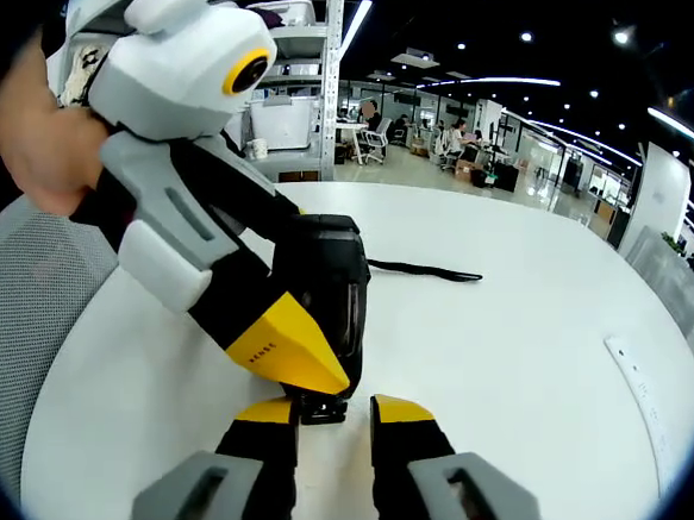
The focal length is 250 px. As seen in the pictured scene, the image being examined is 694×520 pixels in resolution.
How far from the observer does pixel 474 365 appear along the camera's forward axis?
149mm

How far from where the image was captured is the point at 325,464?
0.306 ft

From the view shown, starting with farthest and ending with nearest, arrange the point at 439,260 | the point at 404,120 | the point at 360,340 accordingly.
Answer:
the point at 404,120
the point at 439,260
the point at 360,340

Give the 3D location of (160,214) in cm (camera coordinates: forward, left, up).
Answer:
(6.1, 5.7, 1.5)

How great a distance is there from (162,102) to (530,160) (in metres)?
6.333

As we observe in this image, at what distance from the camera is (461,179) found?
13.965 feet

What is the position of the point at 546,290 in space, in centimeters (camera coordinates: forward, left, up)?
(23.1, -24.0, -3.1)

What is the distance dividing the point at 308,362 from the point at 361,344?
3.4 centimetres

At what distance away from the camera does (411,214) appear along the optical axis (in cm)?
36.5

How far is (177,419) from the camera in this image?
9.8 cm

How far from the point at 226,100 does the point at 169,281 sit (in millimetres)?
83

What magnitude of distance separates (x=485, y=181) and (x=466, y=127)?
78.53 inches

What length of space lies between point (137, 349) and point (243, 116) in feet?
3.579

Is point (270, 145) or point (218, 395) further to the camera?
point (270, 145)

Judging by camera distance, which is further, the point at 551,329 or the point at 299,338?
the point at 551,329

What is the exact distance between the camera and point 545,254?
31.5cm

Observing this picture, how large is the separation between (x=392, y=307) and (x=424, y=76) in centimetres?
681.4

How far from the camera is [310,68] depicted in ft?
5.364

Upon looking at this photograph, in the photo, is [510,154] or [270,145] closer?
[270,145]

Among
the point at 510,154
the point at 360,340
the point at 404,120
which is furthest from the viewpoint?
the point at 404,120

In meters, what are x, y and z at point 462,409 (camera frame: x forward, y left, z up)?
(0.121, -0.071, -0.089)

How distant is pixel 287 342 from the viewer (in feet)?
0.255

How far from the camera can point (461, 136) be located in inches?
177.23
